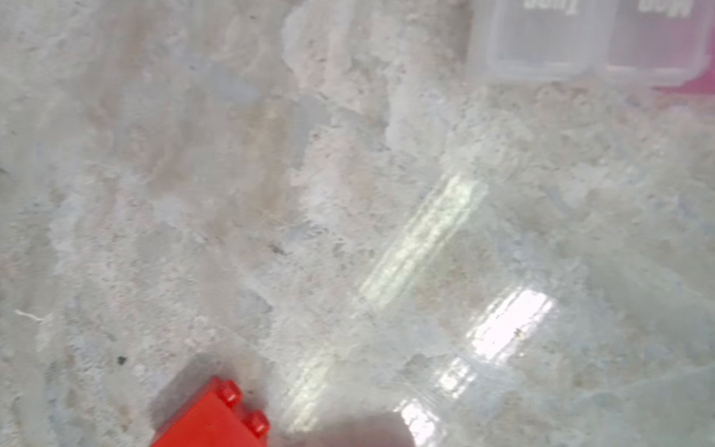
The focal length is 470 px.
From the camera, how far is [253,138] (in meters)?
0.175

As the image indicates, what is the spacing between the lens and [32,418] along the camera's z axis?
6.69 inches

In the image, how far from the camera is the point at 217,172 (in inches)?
6.86

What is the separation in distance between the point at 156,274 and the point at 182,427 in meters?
0.058

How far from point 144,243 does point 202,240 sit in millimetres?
24

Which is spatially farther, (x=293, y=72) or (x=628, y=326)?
(x=628, y=326)

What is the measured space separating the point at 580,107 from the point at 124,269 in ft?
0.557

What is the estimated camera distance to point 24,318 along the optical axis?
0.543 ft

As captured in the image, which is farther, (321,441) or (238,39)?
(321,441)

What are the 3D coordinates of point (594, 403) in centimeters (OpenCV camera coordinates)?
(8.2, 6.3, 20.4)

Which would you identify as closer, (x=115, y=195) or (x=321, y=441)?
(x=115, y=195)

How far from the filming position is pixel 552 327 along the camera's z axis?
0.652ft

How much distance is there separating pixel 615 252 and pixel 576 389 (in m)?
0.048

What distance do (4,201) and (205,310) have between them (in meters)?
0.093

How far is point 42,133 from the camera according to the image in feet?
0.528

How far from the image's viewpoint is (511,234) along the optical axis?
193 mm

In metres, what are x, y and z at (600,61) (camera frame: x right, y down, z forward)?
(0.064, -0.042, 0.167)

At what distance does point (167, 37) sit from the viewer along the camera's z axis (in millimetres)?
167

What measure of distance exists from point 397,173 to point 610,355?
9.8cm

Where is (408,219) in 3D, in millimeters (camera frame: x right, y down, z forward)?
(16, -1, 187)

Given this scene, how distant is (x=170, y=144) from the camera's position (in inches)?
6.70
